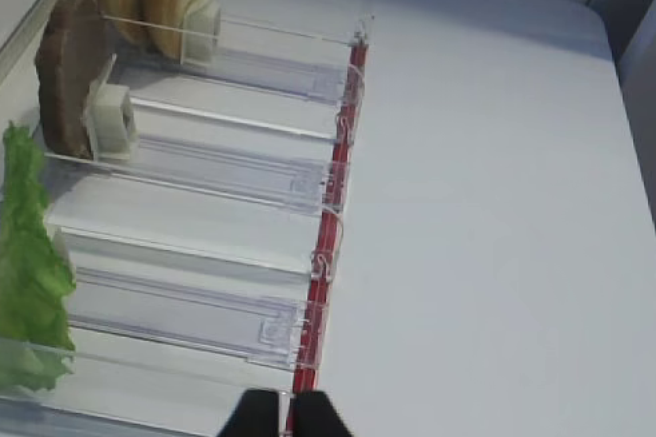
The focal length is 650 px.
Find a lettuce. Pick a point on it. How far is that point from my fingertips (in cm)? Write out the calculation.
Where the fingertips would meet: pixel (291, 423), depth ≈ 12.2 cm
Lettuce: pixel (30, 283), depth ≈ 26.2 cm
Ahead = object depth - fingertip depth = 26.2 - 12.2 = 14.0 cm
Right of the fingertips ≈ -10.5 cm
Down from the fingertips ≈ -2.8 cm
Straight-line distance = sqrt(ahead^2 + right^2 + down^2) = sqrt(14.0^2 + (-10.5)^2 + (-2.8)^2) = 17.7 cm
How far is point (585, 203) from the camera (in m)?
0.423
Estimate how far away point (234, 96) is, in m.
0.450
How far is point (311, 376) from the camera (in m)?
0.326
